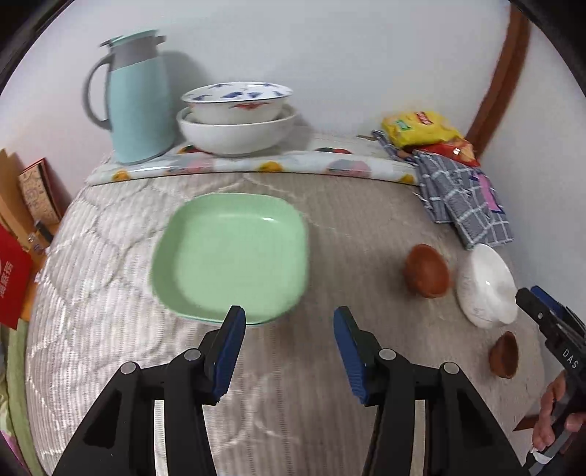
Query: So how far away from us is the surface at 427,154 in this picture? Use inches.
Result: Around 12.7 inches.
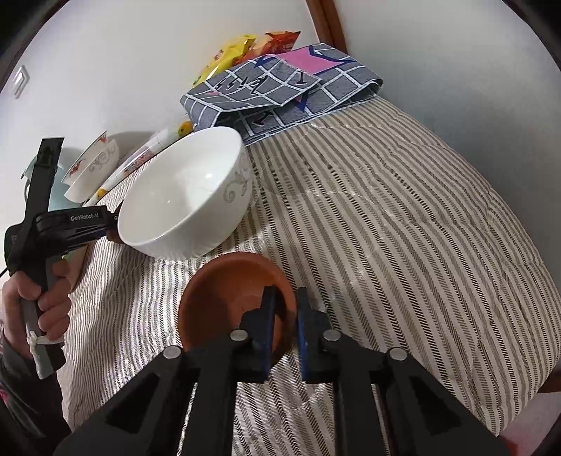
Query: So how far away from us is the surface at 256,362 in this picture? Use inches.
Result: Around 2.7 inches.
